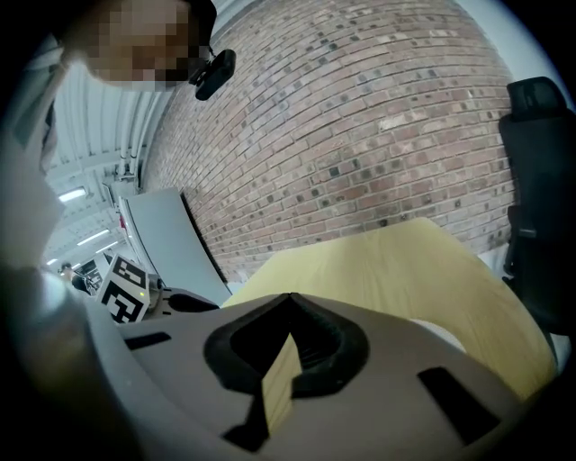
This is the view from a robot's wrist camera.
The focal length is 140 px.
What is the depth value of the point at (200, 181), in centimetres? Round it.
100
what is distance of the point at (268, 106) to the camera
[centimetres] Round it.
58
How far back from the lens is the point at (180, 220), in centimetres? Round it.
108
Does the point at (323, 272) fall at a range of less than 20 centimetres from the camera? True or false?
False
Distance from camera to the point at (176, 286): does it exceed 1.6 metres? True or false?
False
